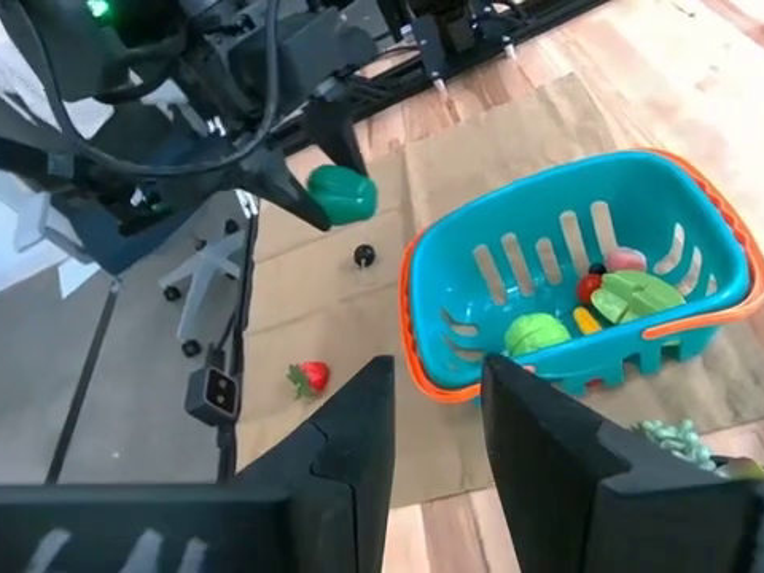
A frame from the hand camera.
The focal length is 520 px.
The camera sees the red toy strawberry at [309, 373] at a depth of 0.51 meters.
To fit around the basket, the fingers should spread 0.17 meters.
The distance from the basket at [497, 263] to the red toy strawberry at [309, 373] is 0.21 meters.
Looking through the camera, the basket is about 0.47 meters away.
